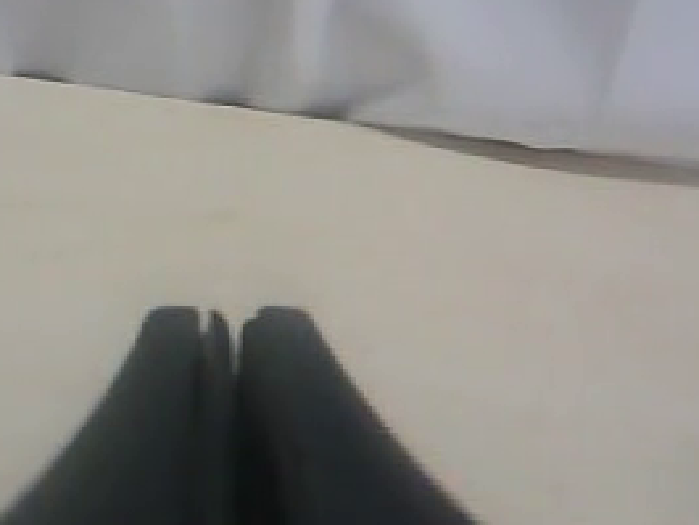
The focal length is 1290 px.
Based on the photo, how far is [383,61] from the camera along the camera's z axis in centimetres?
67.9

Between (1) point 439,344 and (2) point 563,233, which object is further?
(2) point 563,233

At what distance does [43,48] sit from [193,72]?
0.08 m

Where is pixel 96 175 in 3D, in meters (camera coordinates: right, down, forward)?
(-0.120, -0.041, 0.609)

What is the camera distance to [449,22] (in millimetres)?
661

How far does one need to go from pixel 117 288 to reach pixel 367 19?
0.720ft

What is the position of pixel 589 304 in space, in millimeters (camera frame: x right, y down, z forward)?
(104, 17, 585)

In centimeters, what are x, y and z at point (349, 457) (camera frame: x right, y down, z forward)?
(0.0, 1.3, 9.0)

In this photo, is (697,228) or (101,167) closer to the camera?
(101,167)

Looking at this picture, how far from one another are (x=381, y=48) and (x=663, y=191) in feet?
0.54

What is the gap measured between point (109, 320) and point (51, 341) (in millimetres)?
27

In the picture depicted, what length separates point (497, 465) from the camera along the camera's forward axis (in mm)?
481

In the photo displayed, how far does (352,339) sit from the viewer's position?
53.0 cm

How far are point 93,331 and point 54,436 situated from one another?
6.4 cm

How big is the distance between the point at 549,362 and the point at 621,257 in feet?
0.35

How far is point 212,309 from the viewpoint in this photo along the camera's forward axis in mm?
528

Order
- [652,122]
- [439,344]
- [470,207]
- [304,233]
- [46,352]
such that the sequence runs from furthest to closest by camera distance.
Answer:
[652,122], [470,207], [304,233], [439,344], [46,352]

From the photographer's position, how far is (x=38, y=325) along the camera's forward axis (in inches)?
19.73

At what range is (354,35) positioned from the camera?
2.210ft

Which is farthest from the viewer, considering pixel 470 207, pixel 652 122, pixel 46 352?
pixel 652 122

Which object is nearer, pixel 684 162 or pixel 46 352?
pixel 46 352

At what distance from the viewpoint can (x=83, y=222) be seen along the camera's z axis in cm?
57.0

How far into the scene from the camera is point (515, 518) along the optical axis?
0.46 meters
